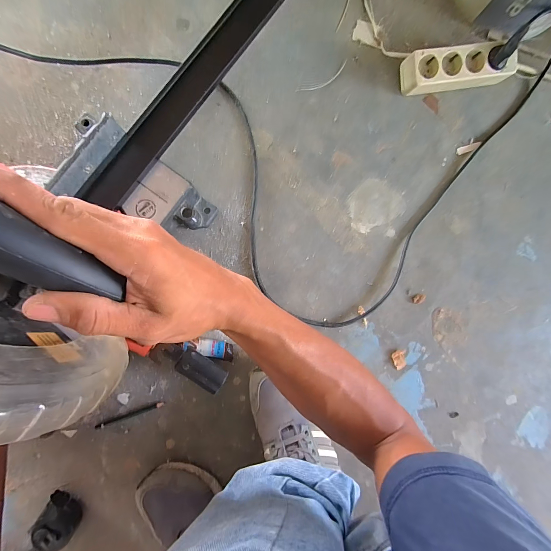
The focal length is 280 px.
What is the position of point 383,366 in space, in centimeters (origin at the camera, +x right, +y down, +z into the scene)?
(19.2, 16.3, 49.8)

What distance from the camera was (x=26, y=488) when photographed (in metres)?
0.43

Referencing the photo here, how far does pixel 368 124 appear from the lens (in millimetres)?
506

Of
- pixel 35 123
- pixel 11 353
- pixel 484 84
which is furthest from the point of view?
pixel 484 84

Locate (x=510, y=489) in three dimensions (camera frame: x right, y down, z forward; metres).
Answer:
(0.439, 0.400, 0.522)

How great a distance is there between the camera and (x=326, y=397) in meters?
0.26

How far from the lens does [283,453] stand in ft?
1.29

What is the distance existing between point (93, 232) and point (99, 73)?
0.47 m

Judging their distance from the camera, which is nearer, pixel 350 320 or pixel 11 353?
pixel 11 353

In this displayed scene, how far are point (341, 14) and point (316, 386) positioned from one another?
62.9 centimetres

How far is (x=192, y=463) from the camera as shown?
457 mm

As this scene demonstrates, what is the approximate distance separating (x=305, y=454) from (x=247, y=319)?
0.28 meters

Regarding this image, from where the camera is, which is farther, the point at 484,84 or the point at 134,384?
the point at 484,84

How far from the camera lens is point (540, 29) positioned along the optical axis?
0.53 meters

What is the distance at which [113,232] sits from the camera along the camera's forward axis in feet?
0.52

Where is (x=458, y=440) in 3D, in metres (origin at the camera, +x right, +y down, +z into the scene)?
(0.335, 0.301, 0.511)

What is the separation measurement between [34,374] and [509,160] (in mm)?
761

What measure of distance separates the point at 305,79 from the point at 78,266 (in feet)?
1.66

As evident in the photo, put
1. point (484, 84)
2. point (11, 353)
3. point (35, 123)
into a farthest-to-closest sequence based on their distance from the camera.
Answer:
point (484, 84) > point (35, 123) > point (11, 353)

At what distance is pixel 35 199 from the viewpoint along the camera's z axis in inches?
5.59

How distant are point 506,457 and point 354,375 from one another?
0.50 m

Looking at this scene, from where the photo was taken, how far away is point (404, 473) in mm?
229
